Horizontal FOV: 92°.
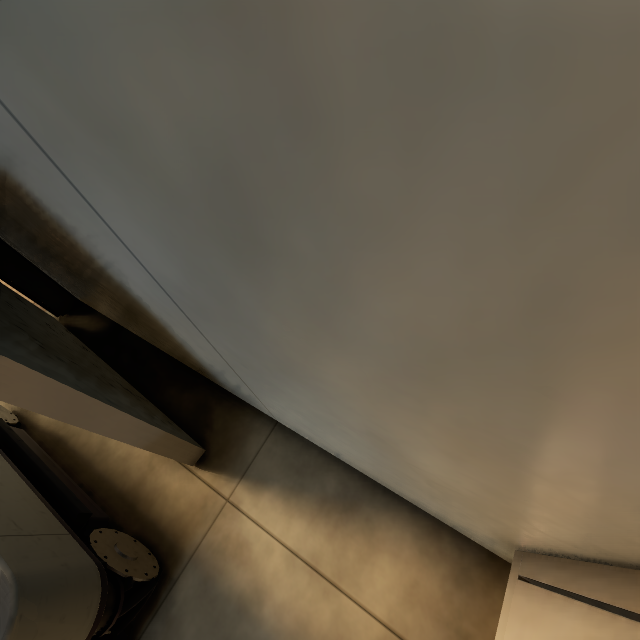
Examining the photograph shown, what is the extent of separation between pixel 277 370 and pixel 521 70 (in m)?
0.269

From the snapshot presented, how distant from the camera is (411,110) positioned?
2.44 inches

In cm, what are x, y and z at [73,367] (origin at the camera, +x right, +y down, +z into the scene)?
(-35.3, 6.8, 44.0)

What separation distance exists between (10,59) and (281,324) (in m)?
0.162

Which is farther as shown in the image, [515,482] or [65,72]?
[515,482]

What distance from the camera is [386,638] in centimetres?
44.0

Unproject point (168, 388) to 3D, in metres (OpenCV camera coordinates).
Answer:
(-0.349, 0.158, 0.709)

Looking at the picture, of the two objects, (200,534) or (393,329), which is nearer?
(393,329)

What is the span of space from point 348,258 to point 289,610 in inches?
23.28

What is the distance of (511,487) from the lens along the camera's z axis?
203 mm

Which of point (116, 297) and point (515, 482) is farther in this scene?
point (116, 297)

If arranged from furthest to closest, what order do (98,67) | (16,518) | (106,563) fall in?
(106,563), (16,518), (98,67)

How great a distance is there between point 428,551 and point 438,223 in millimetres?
582

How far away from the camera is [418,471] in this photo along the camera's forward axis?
31.1 cm

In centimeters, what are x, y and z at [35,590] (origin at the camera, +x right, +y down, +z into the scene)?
(-28.8, 27.4, 31.2)

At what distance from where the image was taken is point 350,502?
53.8cm

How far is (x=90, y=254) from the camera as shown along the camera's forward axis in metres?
0.331

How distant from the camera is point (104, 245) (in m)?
0.271

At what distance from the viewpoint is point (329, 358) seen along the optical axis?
0.641 ft

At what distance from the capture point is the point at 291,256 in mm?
127

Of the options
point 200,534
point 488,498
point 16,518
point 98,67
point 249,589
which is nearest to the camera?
point 98,67

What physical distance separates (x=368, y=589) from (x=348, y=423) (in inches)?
13.83

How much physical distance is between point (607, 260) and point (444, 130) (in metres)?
0.044
